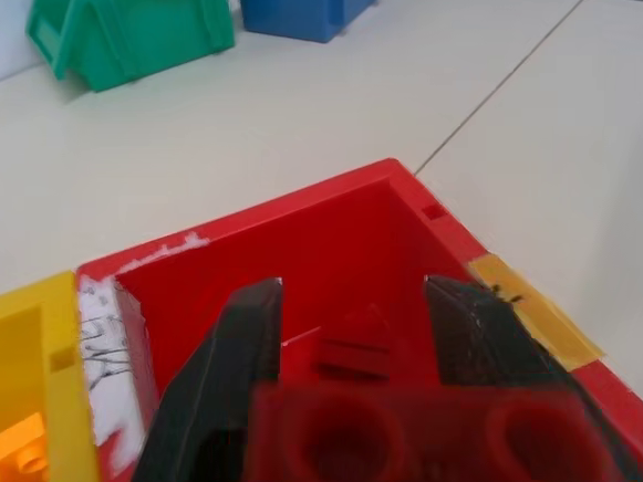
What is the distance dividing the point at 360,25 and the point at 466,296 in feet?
1.534

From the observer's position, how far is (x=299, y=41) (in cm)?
46.6

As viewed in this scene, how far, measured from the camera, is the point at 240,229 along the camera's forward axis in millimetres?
147

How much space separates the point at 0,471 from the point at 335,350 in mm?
121

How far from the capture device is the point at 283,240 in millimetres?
157

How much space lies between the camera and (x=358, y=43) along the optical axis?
1.487 ft

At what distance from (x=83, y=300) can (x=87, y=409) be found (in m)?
0.036

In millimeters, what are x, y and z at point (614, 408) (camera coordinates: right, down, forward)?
(63, 36, 92)

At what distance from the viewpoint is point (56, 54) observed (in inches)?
14.70

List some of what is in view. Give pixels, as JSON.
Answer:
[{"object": "block", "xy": [424, 456]}]

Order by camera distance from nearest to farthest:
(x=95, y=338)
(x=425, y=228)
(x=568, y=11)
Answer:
(x=95, y=338) < (x=425, y=228) < (x=568, y=11)

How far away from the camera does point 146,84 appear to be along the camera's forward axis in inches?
16.38

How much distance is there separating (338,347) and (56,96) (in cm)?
38.6

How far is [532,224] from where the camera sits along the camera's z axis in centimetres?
25.4

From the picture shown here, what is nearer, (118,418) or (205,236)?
(118,418)

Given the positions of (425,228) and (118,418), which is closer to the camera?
(118,418)

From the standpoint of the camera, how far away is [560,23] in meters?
0.465

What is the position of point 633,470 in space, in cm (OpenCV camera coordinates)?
(4.6, 3.4, 6.3)
